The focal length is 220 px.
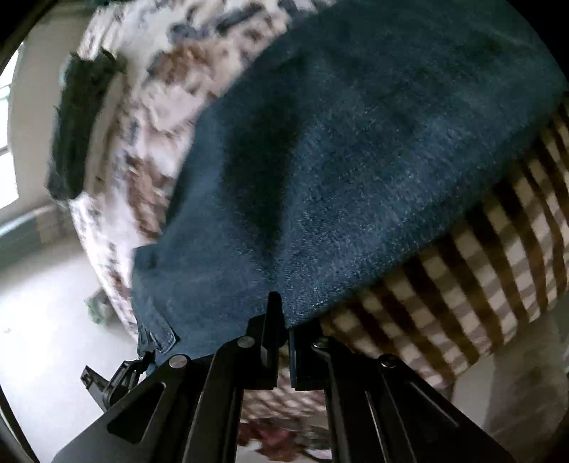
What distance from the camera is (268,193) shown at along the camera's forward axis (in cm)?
13.6

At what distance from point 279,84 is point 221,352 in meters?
0.147

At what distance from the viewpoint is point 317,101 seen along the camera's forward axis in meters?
0.105

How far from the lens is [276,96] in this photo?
0.379 feet

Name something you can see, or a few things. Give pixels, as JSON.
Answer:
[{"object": "cover", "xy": [142, 150]}, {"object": "dark cloth", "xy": [82, 121]}]

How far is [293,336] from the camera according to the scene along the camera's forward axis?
88mm

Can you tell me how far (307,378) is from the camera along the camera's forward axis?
0.212 ft

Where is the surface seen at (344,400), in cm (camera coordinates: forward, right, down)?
(4.7, 1.7, 4.5)

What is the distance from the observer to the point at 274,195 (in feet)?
0.442

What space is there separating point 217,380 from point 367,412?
0.150ft

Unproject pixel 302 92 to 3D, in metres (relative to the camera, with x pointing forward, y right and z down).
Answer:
(0.108, 0.012, -0.087)

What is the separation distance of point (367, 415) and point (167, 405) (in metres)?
0.056

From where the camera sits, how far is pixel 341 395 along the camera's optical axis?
0.049 m

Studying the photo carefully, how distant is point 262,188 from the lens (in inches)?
5.36

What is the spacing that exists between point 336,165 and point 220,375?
0.105 meters
